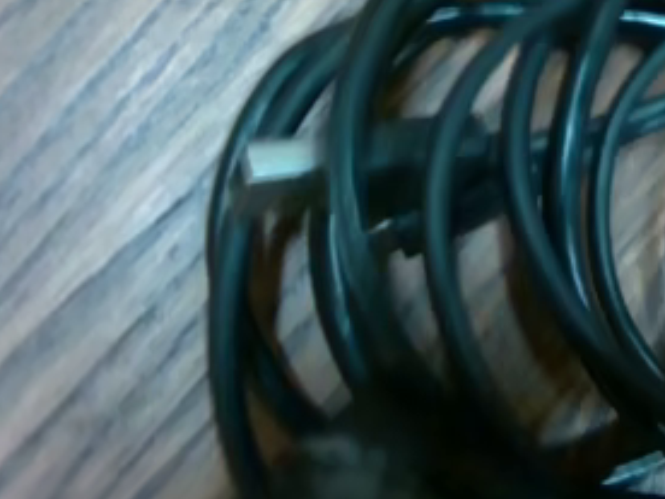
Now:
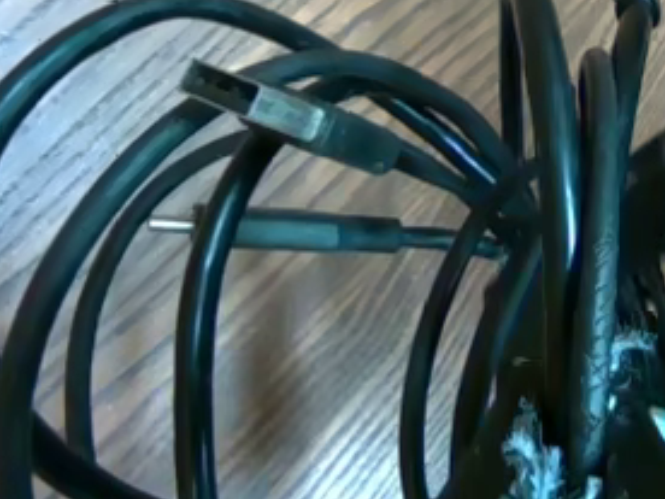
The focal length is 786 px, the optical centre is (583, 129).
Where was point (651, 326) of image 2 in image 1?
moved
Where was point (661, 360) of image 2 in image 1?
moved
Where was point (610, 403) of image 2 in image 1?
on the gripper
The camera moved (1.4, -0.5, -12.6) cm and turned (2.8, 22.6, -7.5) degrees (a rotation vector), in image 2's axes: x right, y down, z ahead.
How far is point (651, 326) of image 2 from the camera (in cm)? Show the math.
In image 1: it moved, so can't triangulate
Depth ≈ 12.7 cm
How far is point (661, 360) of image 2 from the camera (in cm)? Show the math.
In image 1: it moved, so can't triangulate
Depth ≈ 12.8 cm
